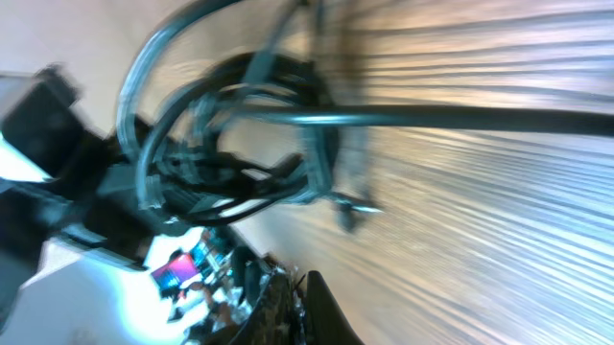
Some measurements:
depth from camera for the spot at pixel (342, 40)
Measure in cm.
Approx. 16.1 centimetres

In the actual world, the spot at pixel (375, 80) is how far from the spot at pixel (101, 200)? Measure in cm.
Approx. 16.9 centimetres

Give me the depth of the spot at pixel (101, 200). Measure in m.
Approx. 0.182 metres

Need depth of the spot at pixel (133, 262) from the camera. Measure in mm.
Approx. 209 millimetres

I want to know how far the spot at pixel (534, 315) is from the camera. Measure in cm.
Approx. 14.1 centimetres

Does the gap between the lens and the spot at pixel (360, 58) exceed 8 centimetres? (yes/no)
Yes

